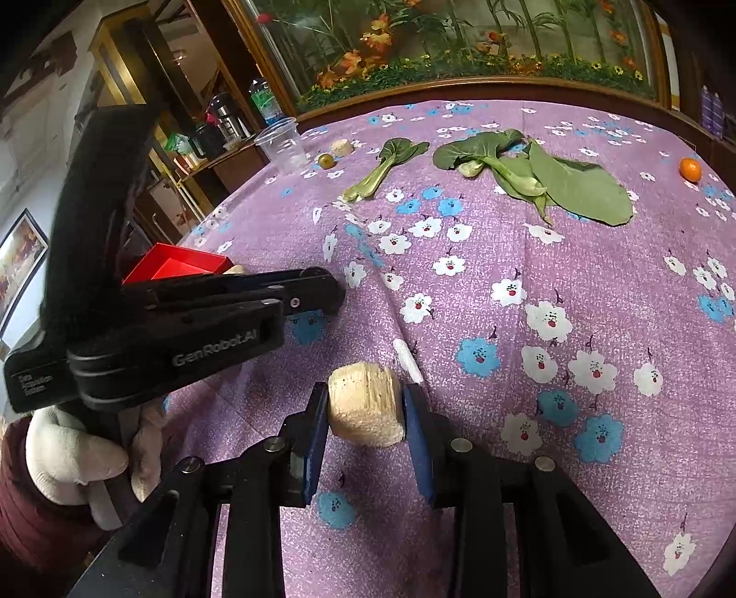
Question: Which is at a greater distance from the camera, pixel (352, 465) or pixel (266, 463)?
a: pixel (352, 465)
b: pixel (266, 463)
Answer: a

Question: What is the depth value of pixel (173, 145)?
a: 1338 mm
b: 640 mm
Answer: a

Question: What's the depth to pixel (574, 409)?
a: 174 mm
b: 95 mm
Answer: b

Question: Distance of pixel (180, 139) from camera < 990 mm?
a: Yes
b: No
Answer: b

Question: I need to know which is nearer the camera, pixel (370, 121) or the pale chunk near (365, 405).
a: pixel (370, 121)
b: the pale chunk near (365, 405)
Answer: b

Question: From the camera, how far is pixel (140, 230)?
a: 4561 mm
b: 2751 mm
Answer: b

